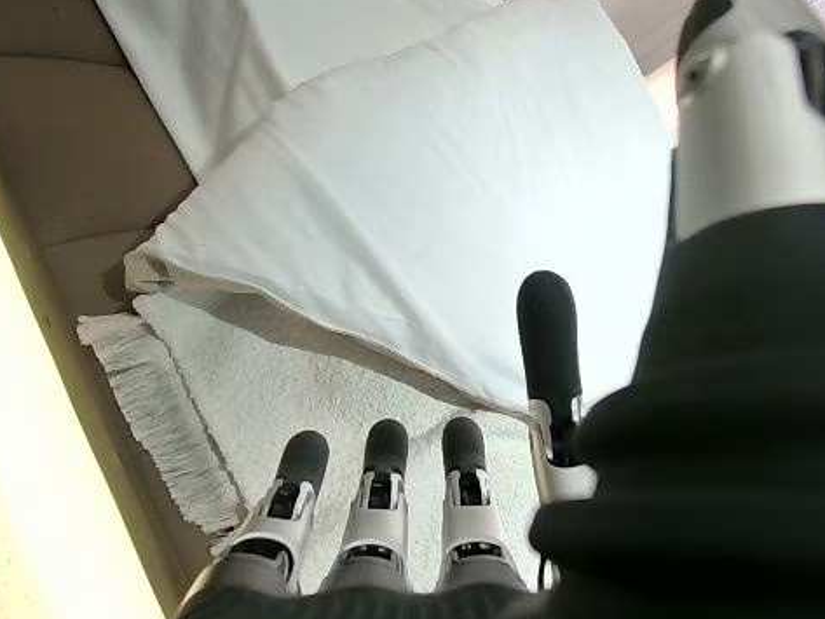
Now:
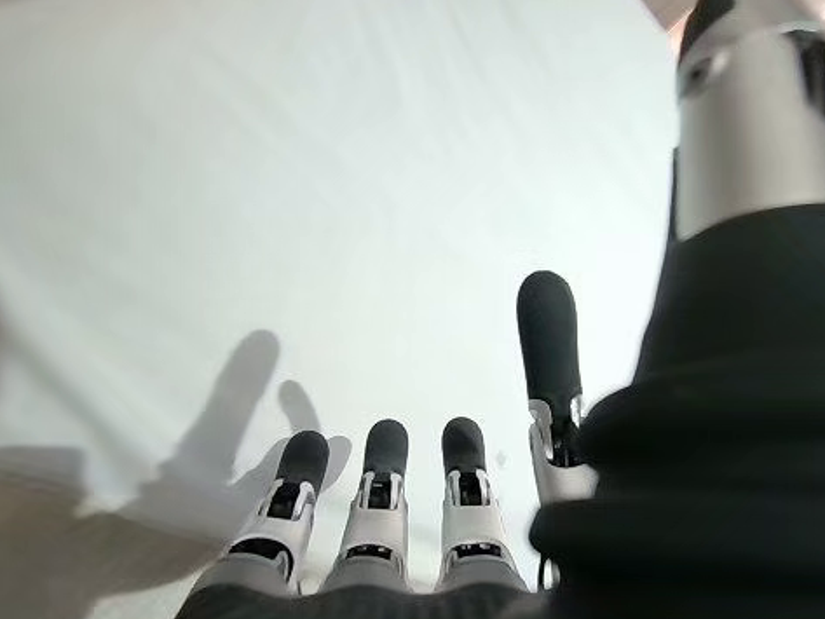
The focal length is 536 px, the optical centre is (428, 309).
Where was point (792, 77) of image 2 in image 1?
on the gripper
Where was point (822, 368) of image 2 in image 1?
on the gripper
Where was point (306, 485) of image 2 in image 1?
on the gripper
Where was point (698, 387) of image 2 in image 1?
on the gripper
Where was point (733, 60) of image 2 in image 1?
on the gripper
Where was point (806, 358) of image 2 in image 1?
on the gripper
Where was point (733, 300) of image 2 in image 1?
on the gripper
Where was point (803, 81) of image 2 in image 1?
on the gripper
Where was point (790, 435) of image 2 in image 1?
on the gripper
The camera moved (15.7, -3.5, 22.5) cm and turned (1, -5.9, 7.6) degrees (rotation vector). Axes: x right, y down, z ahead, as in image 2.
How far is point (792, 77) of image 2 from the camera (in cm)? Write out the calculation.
Match in image 1: it moves with the camera, so can't triangulate
Depth by eye: about 6.5 cm
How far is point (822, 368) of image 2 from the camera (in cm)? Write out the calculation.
Match in image 1: it moves with the camera, so can't triangulate
Depth by eye: about 4.9 cm
